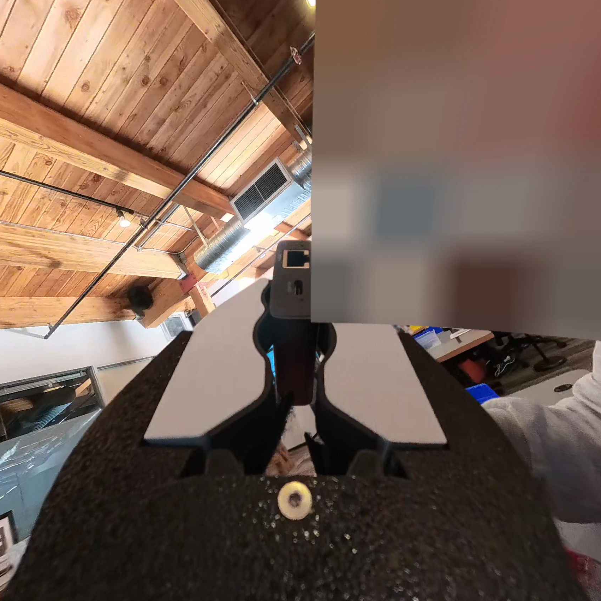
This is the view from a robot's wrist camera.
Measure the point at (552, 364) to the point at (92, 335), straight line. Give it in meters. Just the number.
5.31
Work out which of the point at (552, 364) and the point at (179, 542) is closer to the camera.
point at (179, 542)
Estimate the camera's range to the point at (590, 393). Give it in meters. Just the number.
0.31
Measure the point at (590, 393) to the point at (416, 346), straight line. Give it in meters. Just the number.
0.36
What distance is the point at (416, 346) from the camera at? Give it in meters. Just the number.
0.09
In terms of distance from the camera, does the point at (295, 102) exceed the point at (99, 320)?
no
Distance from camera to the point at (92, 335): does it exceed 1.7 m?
yes
